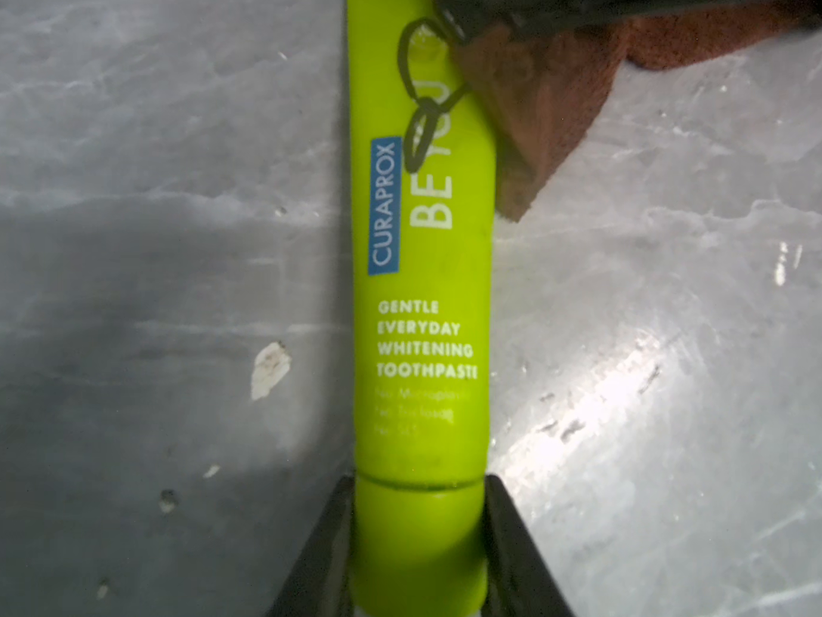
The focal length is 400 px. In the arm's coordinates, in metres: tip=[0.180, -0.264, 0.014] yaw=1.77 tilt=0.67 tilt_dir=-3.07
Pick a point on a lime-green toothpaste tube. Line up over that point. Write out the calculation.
Lime-green toothpaste tube: at (425, 292)
Going straight down, the gripper lands at: (429, 494)
Gap right in the picture ≈ -0.001 m
Gap up in the picture ≈ 0.043 m
Picture right, in the arm's axes = (cos(yaw), sin(yaw)) = (cos(1.77), sin(1.77)) = (-0.198, 0.980)
Picture up, in the arm's axes = (-sin(yaw), cos(yaw)) = (-0.980, -0.198)
Move = gap right × picture right + gap up × picture up = -0.001 × (-0.198, 0.980) + 0.043 × (-0.980, -0.198) = (-0.042, -0.009) m
New position = tip + move = (0.180, -0.264) + (-0.042, -0.009) = (0.138, -0.273) m
Length of the move = √((-0.042)² + (-0.009)²) = 0.043 m
Lined up already (within 0.02 m)? 0.043 ≥ 0.02, so no
